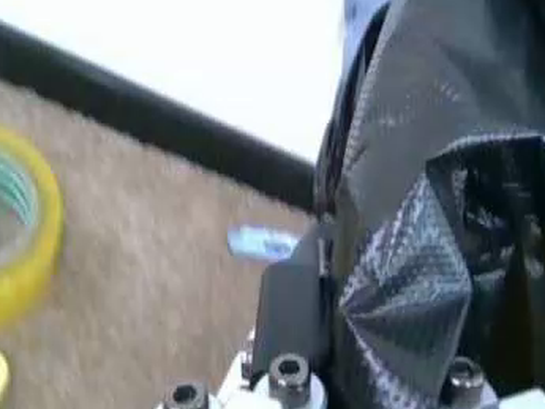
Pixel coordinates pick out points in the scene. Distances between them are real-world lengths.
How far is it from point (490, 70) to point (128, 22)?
40.4cm

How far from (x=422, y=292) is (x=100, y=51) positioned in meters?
0.45

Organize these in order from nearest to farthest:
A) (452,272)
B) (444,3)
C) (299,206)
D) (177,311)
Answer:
(452,272)
(444,3)
(177,311)
(299,206)

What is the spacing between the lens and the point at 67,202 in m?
0.48

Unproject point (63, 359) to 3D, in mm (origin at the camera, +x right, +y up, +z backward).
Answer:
(-166, -93, -412)

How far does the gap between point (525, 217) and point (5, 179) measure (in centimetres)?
42.6

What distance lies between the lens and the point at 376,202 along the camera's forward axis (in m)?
0.10

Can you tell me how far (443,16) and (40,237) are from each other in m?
0.37

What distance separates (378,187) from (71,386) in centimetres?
36.8

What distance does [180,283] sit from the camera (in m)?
0.48

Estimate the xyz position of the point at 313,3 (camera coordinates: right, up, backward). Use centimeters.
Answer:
(3.6, 12.7, -44.3)

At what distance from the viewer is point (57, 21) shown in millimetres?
467

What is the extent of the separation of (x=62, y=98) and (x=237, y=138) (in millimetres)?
169

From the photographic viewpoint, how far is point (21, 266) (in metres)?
0.40

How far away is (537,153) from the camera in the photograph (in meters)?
0.11

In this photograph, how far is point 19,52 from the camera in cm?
48.2

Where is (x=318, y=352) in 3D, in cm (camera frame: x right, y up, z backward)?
(0.9, -2.2, -10.1)

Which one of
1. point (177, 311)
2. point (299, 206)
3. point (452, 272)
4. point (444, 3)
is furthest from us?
point (299, 206)

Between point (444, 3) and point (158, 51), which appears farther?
point (158, 51)

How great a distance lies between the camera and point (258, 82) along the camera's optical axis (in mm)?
494

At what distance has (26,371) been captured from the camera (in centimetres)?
39.6

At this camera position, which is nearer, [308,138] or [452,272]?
[452,272]

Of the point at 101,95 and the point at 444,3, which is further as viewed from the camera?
the point at 101,95
